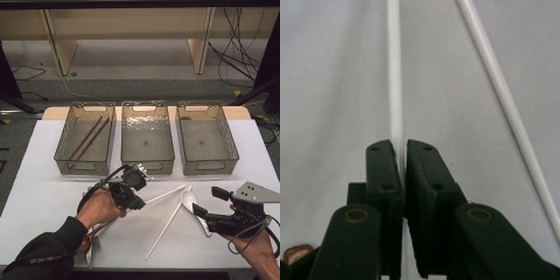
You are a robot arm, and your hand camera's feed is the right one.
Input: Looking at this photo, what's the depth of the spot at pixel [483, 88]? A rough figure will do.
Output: Around 7in.
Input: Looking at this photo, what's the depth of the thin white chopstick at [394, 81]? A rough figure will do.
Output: Around 6in.
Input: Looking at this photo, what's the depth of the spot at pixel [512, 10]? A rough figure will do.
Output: Around 7in.
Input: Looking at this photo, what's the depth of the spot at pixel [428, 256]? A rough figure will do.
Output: Around 3in.
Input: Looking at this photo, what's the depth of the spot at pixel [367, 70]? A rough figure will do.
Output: Around 6in.
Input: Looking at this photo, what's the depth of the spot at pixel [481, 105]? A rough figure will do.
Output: Around 7in.
